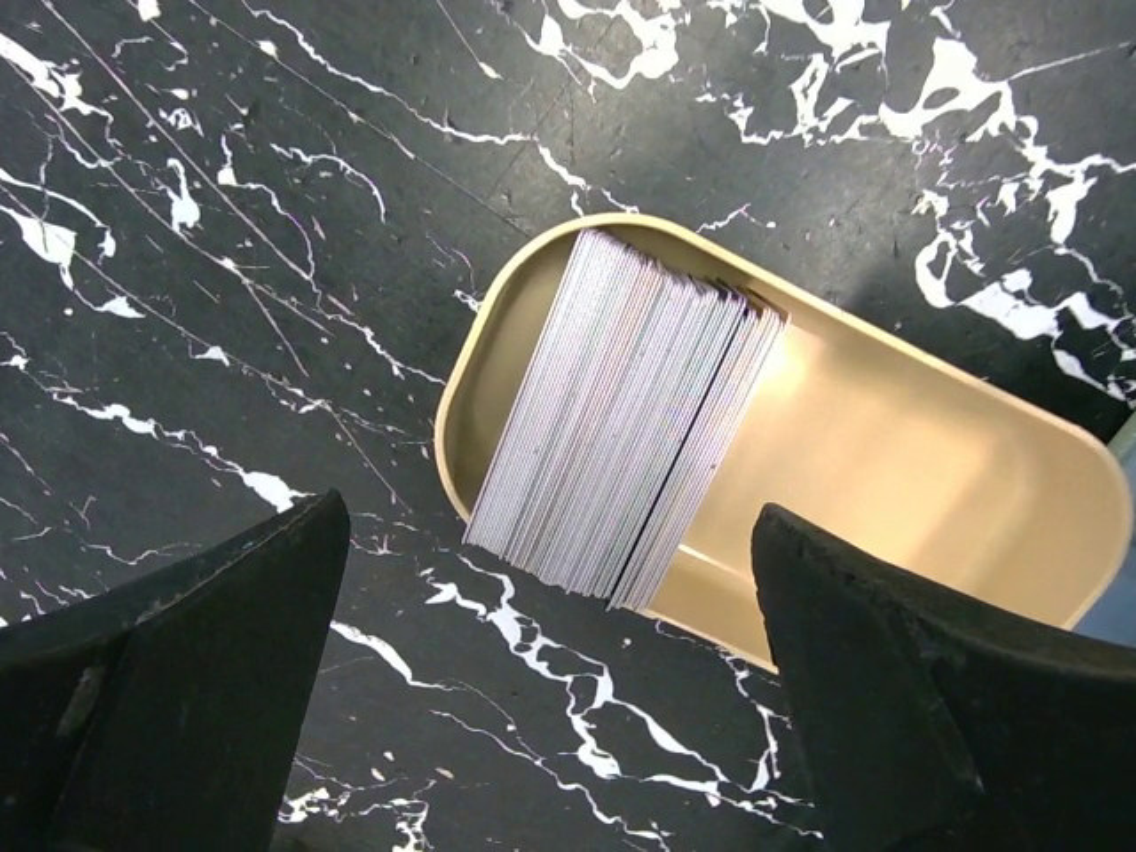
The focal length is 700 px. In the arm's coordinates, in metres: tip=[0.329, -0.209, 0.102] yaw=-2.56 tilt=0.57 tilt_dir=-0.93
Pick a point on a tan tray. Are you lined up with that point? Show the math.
Tan tray: at (961, 483)
Spot straight below the gripper: (553, 476)
Error right in the picture: about 0.130 m
Error up in the picture: about -0.021 m
Picture right, in the arm's axes = (cos(yaw), sin(yaw)) = (cos(-2.56), sin(-2.56)) = (-0.836, -0.549)
Picture up, in the arm's axes = (-sin(yaw), cos(yaw)) = (0.549, -0.836)
Move = error right * picture right + error up * picture up = 0.130 * (-0.836, -0.549) + (-0.021) * (0.549, -0.836) = (-0.120, -0.054) m
Goal = tip + move = (0.329, -0.209) + (-0.120, -0.054) = (0.209, -0.263) m
Length of the move = sqrt((-0.120)^2 + (-0.054)^2) = 0.132 m
Lined up (within 0.02 m)? 0.132 >= 0.02, so no
